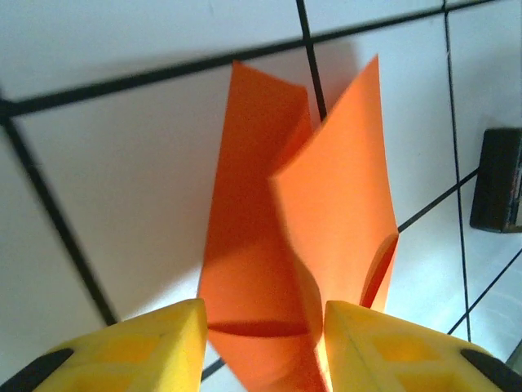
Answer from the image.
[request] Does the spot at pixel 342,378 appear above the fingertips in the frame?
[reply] No.
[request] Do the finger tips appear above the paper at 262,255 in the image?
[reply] No.
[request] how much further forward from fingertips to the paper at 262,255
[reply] Roughly 2.8 cm ahead of the tips.
